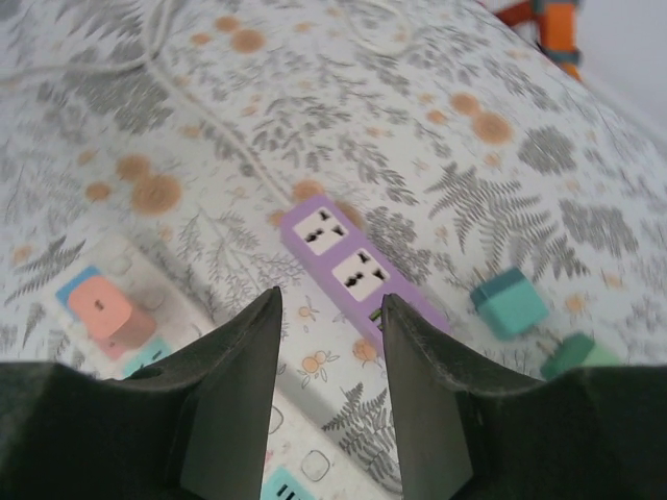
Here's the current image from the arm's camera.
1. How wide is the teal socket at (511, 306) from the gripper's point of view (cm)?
4.6 cm
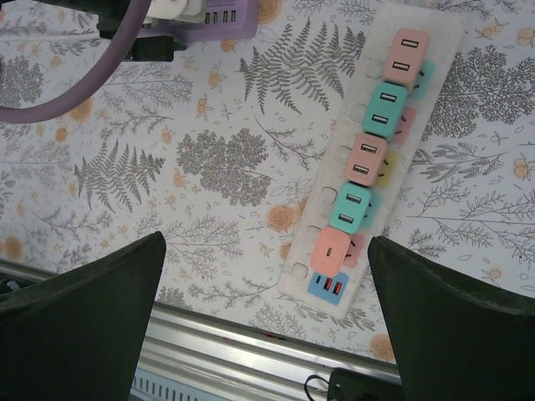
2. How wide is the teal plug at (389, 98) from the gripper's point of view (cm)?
2.7 cm
